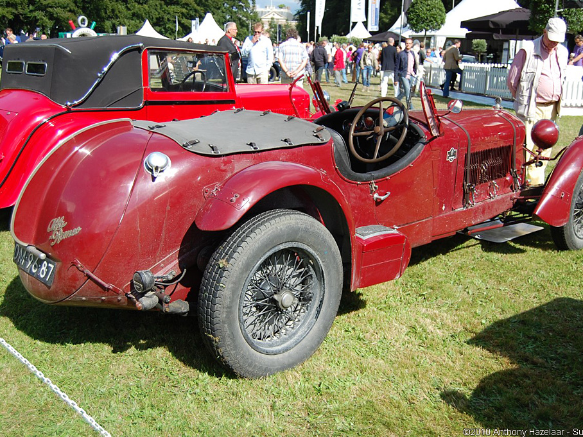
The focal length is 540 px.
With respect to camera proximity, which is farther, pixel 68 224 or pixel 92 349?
pixel 92 349

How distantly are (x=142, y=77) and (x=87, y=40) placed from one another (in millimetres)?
701

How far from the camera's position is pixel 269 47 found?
38.3ft

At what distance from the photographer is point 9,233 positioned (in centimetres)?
540

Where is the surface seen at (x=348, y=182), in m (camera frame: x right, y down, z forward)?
(0.37, -0.23, 3.52)

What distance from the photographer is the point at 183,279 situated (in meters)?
2.95

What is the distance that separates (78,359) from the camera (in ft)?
10.3

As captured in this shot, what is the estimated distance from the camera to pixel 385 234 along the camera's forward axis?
342 cm

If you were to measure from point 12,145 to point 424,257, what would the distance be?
3988mm

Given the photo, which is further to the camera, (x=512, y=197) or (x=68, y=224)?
(x=512, y=197)

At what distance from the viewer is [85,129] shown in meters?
3.07

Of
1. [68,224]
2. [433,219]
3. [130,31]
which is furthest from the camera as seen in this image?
[130,31]

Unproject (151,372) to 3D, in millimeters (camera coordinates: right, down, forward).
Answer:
(-779, 860, 3042)

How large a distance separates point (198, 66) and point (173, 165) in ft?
13.4

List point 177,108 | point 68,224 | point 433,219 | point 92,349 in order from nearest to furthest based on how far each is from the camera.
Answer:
point 68,224
point 92,349
point 433,219
point 177,108

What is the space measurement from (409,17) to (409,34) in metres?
3.72

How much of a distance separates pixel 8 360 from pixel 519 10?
20320 mm

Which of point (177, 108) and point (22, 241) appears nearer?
point (22, 241)

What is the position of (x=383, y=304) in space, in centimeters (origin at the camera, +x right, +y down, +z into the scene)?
(67, 62, 390)

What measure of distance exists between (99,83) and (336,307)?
3.83m

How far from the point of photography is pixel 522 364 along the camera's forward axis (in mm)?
3155

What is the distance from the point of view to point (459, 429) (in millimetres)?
2617

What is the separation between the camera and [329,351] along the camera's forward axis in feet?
10.7
